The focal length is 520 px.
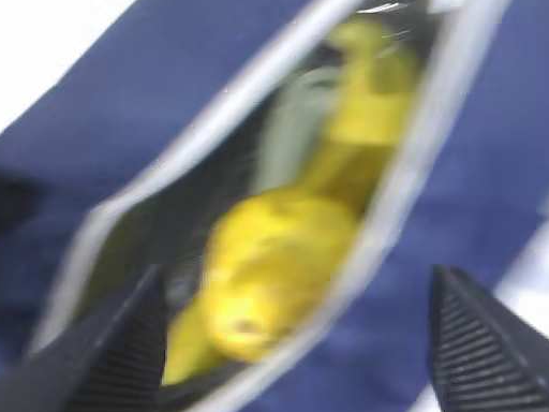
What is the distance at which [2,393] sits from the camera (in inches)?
2.94

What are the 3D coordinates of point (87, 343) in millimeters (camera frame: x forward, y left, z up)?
(88, 30, -22)

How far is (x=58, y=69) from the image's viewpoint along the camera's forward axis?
44.7cm

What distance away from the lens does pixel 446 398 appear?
0.108 m

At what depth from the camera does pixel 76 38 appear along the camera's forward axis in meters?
0.445

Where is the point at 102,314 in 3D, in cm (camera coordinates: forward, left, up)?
(9.7, 3.1, -2.0)

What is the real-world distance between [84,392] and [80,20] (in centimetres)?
42.9

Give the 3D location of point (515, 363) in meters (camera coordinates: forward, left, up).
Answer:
(0.079, -0.036, -0.024)

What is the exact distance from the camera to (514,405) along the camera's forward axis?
0.255 ft

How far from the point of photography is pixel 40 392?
0.244ft

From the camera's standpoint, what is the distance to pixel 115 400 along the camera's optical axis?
0.093 meters

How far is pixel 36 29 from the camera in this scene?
0.462m

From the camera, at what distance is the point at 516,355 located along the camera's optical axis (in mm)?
81
